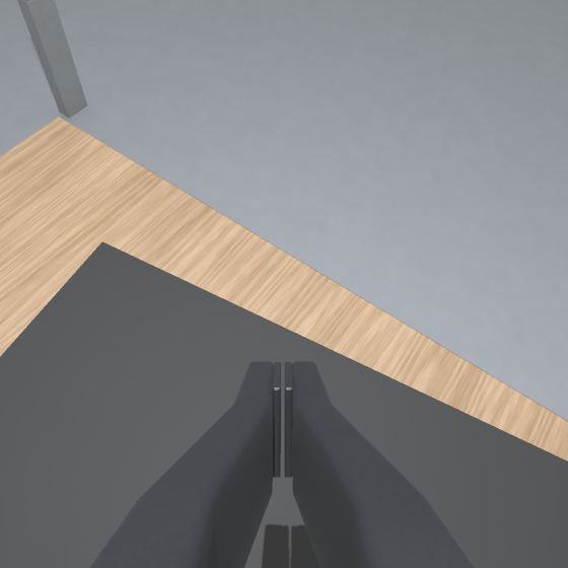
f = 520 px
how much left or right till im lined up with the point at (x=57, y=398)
12.1 centimeters to the left.
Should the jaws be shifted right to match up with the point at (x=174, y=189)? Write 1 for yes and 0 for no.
0
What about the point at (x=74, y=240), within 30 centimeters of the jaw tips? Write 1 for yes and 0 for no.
1
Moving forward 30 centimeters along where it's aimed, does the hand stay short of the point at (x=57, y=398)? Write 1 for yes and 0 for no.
0
